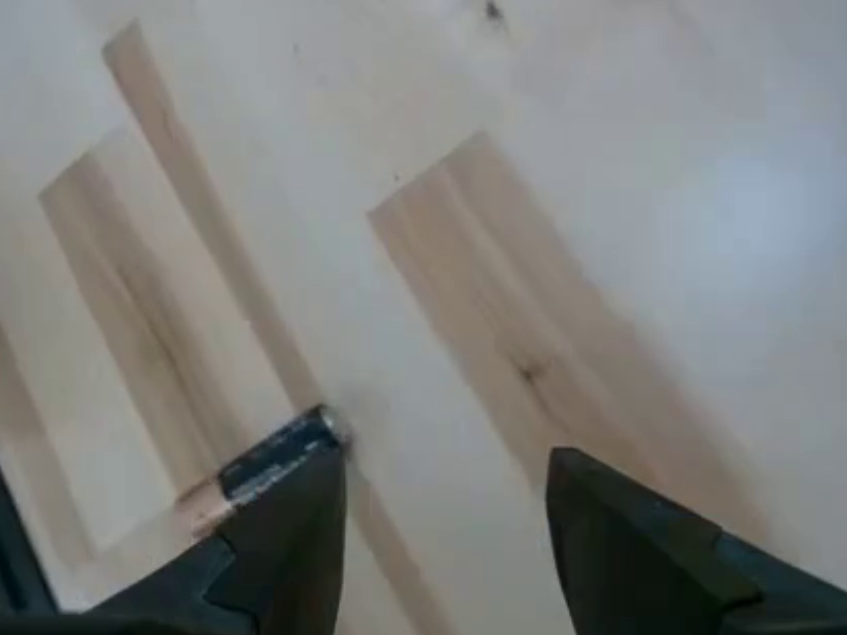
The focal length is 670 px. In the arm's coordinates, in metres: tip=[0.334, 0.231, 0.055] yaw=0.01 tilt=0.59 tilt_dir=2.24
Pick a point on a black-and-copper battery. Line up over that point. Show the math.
Black-and-copper battery: pixel (315, 432)
Spot straight below the gripper: (514, 460)
Error right in the picture ≈ -0.049 m
Error up in the picture ≈ 0.006 m
Picture right, in the arm's axes = (cos(yaw), sin(yaw)) = (cos(0.01), sin(0.01)) = (1.000, 0.010)
Picture up, in the arm's axes = (-sin(yaw), cos(yaw)) = (-0.010, 1.000)
Move = error right * picture right + error up * picture up = -0.049 * (1.000, 0.010) + 0.006 * (-0.010, 1.000) = (-0.049, 0.006) m
Goal = tip + move = (0.334, 0.231) + (-0.049, 0.006) = (0.285, 0.237) m
Length of the move = sqrt((-0.049)^2 + 0.006^2) = 0.049 m
Lined up already (within 0.02 m)? 0.049 >= 0.02, so no
